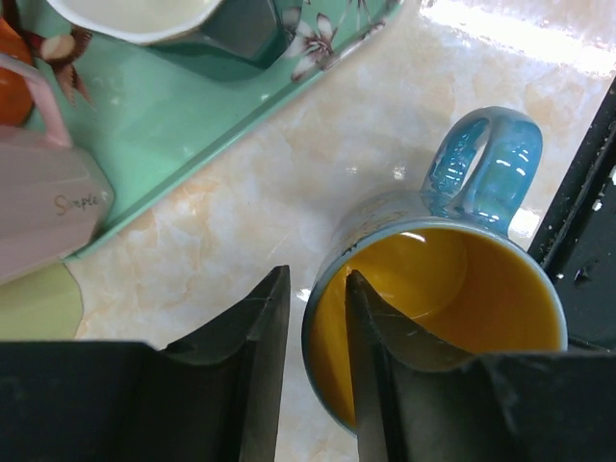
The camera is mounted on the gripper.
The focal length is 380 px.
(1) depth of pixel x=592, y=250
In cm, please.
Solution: 21.5 centimetres
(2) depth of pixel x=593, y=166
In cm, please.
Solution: 20.9 centimetres
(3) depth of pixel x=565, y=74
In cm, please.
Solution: 20.2 centimetres
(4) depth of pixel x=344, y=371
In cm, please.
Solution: 14.7 centimetres
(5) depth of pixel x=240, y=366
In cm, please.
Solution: 6.3 centimetres
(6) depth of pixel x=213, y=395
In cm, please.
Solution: 4.9 centimetres
